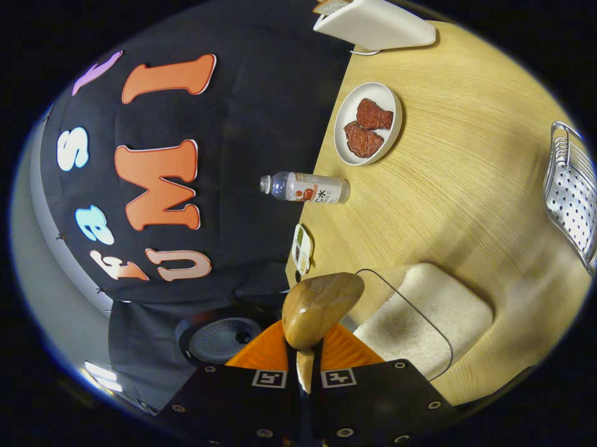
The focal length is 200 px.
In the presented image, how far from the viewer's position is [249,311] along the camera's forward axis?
0.392 metres

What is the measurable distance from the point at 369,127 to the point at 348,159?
0.098m

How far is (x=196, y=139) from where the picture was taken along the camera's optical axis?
1.707 ft

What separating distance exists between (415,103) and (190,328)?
24.27 inches

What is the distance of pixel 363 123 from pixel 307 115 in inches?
11.24

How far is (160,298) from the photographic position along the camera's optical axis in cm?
104.0

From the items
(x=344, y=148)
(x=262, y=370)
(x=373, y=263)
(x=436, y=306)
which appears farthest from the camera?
(x=344, y=148)

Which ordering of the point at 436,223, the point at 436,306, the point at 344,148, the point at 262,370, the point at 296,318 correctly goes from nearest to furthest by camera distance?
the point at 262,370 < the point at 296,318 < the point at 436,306 < the point at 436,223 < the point at 344,148

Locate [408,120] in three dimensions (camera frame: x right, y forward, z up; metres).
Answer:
(0.181, 0.254, 0.197)

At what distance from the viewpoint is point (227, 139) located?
0.555 m

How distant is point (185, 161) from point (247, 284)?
90.9 centimetres

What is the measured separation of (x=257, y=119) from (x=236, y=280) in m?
0.977

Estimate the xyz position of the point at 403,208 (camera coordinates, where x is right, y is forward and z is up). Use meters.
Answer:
(0.170, 0.293, 0.029)

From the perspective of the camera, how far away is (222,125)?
0.517 meters

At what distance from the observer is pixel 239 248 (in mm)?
903

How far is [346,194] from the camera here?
0.442m

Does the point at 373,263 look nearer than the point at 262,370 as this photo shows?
No

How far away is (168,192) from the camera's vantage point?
23.73 inches

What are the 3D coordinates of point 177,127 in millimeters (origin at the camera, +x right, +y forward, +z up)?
(-377, 471, 341)

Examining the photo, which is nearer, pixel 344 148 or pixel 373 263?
pixel 373 263

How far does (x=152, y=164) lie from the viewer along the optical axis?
20.19 inches

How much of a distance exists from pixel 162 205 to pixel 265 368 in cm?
76.1

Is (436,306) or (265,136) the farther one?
(265,136)
